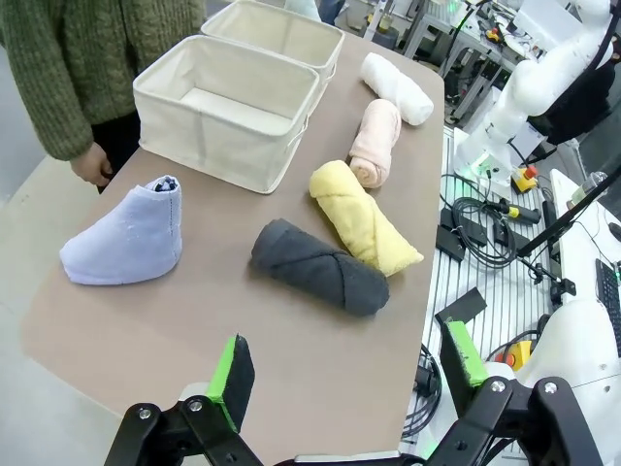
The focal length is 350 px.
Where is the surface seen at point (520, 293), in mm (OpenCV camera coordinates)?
(589, 157, 848)

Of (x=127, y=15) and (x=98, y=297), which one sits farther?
(x=127, y=15)

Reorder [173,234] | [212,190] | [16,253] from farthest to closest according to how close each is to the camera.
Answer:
[16,253], [212,190], [173,234]

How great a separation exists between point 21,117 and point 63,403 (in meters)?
1.74

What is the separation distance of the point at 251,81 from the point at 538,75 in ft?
2.37

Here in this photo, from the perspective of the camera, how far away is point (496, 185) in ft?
3.36

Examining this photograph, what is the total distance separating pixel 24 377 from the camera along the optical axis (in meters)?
0.99

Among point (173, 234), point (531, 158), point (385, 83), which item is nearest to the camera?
point (173, 234)

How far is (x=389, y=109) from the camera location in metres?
0.71

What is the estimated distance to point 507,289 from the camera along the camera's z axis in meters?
0.84

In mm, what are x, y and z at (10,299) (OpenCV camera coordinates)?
(-1304, 272, 1119)

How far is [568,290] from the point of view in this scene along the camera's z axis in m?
0.81

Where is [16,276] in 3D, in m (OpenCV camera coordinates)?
(-1.307, 0.175, 1.180)

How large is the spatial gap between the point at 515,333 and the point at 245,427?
71.6cm

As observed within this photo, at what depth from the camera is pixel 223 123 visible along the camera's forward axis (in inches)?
19.60

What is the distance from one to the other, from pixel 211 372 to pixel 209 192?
0.988 feet

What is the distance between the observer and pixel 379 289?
19.67 inches

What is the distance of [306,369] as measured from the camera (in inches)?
19.08

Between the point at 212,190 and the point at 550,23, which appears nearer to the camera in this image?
the point at 212,190

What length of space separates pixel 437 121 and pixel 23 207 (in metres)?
1.84

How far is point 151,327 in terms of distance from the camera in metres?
0.46

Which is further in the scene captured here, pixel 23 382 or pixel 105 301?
pixel 23 382

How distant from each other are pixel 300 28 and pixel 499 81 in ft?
7.14
